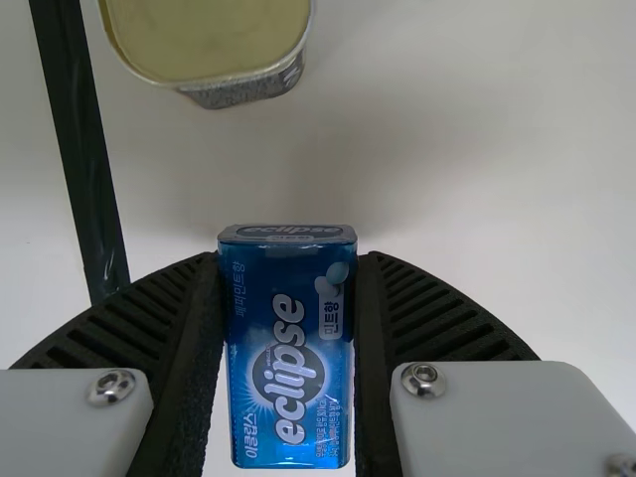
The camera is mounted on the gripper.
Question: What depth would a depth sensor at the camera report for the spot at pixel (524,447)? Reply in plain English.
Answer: Maybe 5.2 cm.

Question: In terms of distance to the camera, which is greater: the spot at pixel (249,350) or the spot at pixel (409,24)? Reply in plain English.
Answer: The spot at pixel (409,24) is further away.

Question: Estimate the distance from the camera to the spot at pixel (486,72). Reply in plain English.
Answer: It's roughly 15.5 cm from the lens.

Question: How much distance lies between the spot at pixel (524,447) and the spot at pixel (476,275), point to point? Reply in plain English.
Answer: Somewhere around 12.3 cm.

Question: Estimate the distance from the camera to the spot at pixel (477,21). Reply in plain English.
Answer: 15.2 cm, roughly.

